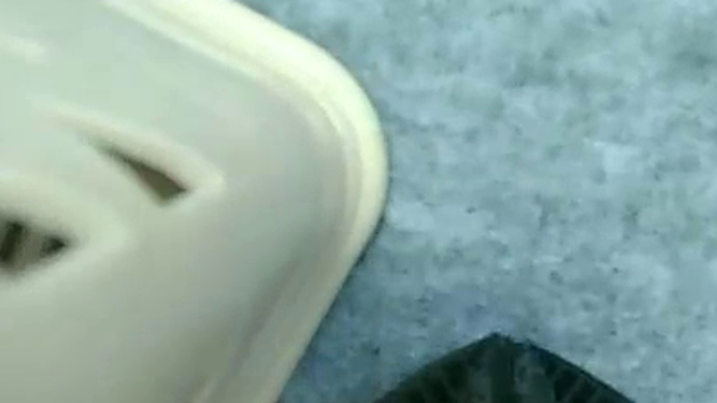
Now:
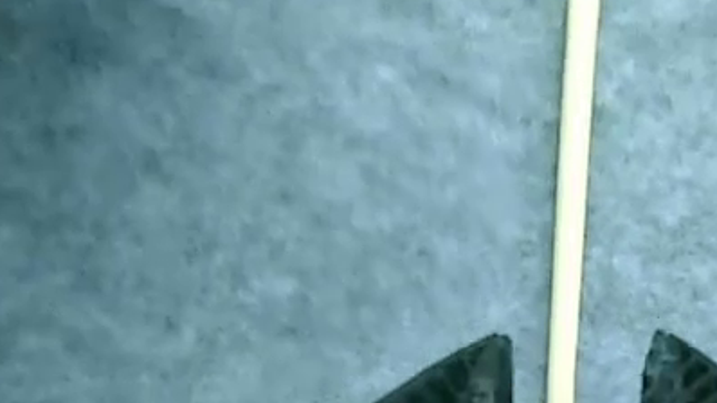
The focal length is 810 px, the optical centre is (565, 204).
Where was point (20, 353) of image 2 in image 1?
out of view
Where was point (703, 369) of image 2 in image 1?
on the gripper
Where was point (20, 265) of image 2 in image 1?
out of view
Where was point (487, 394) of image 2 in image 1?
on the gripper
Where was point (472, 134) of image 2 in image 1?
out of view
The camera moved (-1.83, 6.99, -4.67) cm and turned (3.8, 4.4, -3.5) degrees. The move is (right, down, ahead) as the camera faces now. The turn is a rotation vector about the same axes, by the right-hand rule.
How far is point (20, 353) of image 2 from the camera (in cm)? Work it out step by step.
Match in image 1: out of view, so can't triangulate
Depth ≈ 16.2 cm
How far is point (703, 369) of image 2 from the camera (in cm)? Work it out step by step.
Match in image 1: it moves with the camera, so can't triangulate
Depth ≈ 11.9 cm
